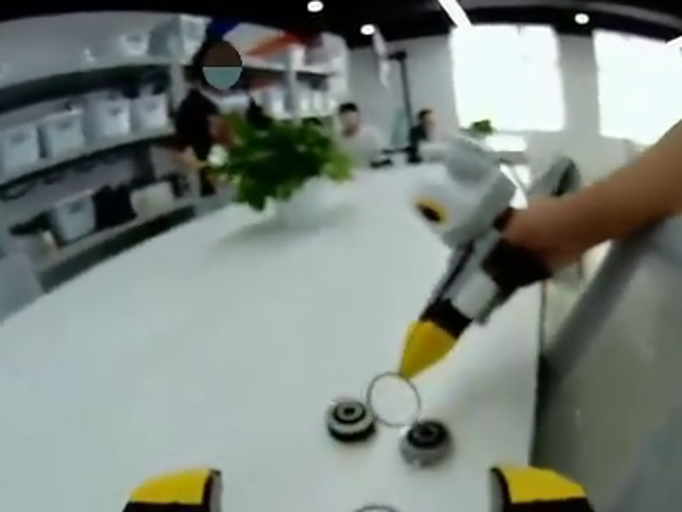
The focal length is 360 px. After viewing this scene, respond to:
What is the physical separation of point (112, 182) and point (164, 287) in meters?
2.280

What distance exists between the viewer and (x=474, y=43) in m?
4.380

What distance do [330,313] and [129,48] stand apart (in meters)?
2.499

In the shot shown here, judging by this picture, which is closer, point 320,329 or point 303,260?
point 320,329

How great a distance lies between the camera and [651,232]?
0.807 feet

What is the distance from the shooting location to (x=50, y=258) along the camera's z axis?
5.293ft

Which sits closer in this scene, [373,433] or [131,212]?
[373,433]

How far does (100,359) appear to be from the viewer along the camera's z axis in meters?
0.456

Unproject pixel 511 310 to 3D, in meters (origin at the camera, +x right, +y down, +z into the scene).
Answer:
(0.230, 0.069, 0.453)

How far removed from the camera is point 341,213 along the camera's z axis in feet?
3.495

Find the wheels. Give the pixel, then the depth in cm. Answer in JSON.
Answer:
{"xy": [426, 438], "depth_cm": 25.2}

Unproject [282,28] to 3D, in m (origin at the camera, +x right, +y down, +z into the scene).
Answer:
(-0.707, -2.803, 3.801)

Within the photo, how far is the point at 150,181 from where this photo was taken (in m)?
2.683

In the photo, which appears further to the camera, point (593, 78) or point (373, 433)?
point (593, 78)

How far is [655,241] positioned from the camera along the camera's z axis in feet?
0.785

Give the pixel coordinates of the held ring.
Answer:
[370,401]

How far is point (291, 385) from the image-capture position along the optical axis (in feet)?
1.208

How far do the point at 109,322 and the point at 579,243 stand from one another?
0.729 metres

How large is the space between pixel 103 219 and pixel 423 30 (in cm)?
490.4
